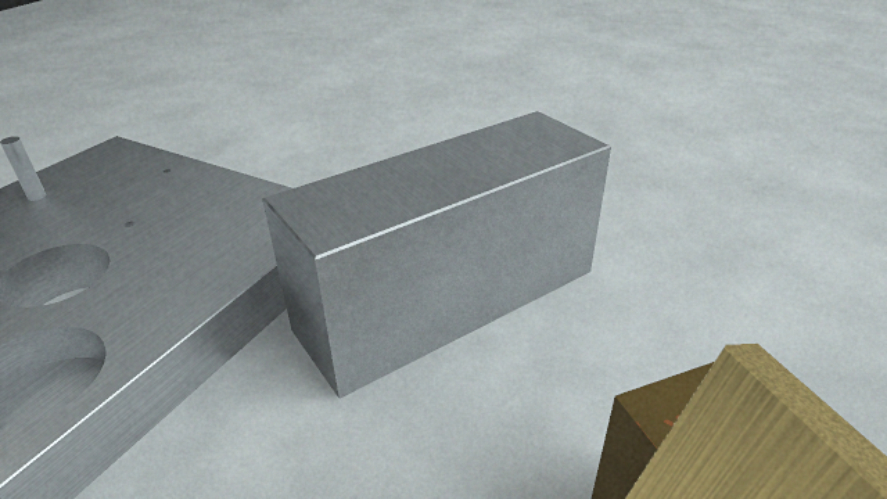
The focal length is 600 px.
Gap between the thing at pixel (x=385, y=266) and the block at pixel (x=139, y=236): 0.5 inches
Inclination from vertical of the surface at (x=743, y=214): 90 degrees
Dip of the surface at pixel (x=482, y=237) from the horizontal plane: 90 degrees
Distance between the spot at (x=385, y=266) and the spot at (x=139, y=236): 5.8 inches
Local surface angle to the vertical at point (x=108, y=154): 90 degrees
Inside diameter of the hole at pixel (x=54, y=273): 1.8 inches
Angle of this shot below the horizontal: 36 degrees
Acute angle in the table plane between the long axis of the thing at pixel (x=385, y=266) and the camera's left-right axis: 35 degrees
